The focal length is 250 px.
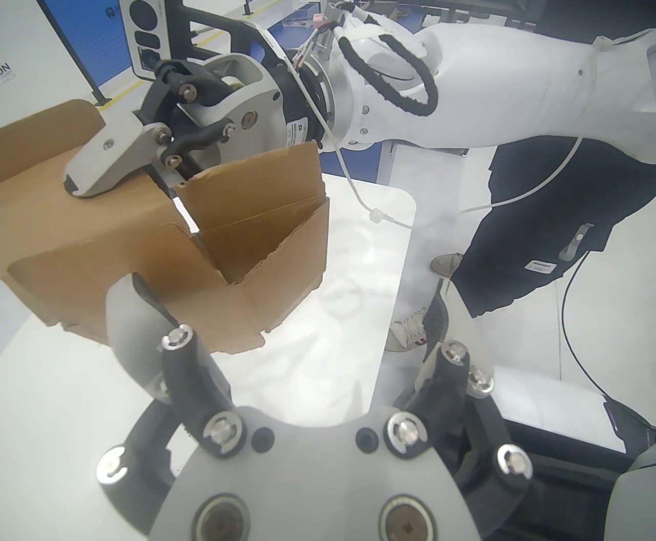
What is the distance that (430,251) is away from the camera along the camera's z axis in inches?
49.71

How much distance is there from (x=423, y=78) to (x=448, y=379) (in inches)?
7.05

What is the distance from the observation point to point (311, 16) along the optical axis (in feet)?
2.428

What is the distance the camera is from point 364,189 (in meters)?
0.511

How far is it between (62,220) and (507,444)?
0.187 m

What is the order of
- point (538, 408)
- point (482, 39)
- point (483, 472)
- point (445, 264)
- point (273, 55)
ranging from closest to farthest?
point (483, 472) → point (273, 55) → point (482, 39) → point (538, 408) → point (445, 264)

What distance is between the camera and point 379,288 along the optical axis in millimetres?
394

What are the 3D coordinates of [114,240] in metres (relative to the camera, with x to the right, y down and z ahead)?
(-0.089, -0.013, 0.104)

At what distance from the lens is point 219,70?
0.135 m

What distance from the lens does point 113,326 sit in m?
0.081

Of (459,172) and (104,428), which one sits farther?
(459,172)

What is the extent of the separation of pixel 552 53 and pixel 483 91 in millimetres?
81

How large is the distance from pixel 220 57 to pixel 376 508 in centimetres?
19.9

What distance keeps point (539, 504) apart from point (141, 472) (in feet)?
2.700

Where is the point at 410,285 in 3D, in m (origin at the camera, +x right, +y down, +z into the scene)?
(0.439, 0.070, 1.178)

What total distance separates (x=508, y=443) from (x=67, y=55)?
355.1 centimetres

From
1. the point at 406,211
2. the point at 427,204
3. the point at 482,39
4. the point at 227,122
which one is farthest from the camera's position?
the point at 427,204

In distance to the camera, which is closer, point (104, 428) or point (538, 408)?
point (104, 428)

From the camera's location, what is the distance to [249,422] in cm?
6.0

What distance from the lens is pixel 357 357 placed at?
0.342 metres

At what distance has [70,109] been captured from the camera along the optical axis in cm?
11.2

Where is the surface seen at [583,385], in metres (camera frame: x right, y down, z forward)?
(1.043, 0.452, 0.879)

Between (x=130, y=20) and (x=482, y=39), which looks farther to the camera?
(x=482, y=39)
